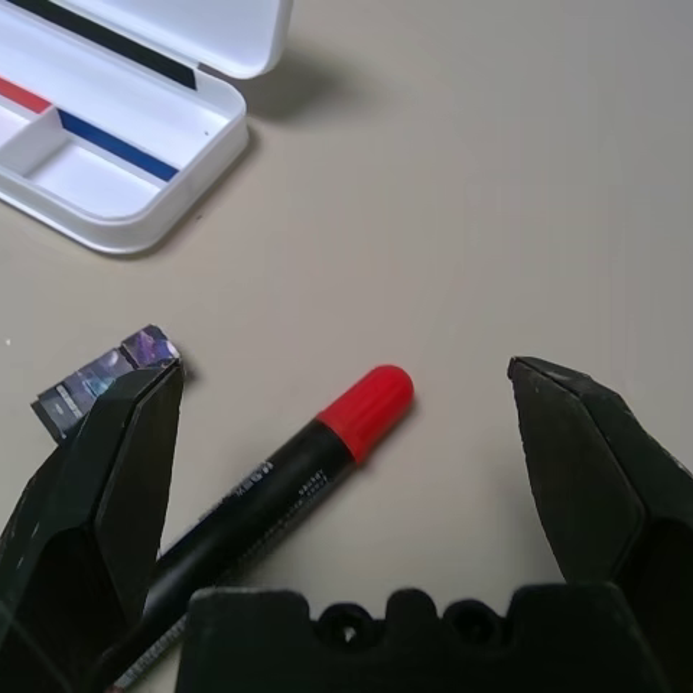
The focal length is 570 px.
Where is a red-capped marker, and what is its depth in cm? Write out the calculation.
Position in the image: (328, 448)
Edges: (220, 502), (263, 547)
Size in the image = √((263 - 220)² + (547 - 502)²) = 62 px
Physical size ≈ 1.6 cm
Depth = focal length · physical size / size in the image = 570 · 1.6 / 62 = 14.7 cm
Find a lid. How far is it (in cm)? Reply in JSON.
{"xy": [234, 36], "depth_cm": 21.9}
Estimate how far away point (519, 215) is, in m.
0.221
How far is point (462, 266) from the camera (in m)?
0.207
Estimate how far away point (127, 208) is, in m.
0.214
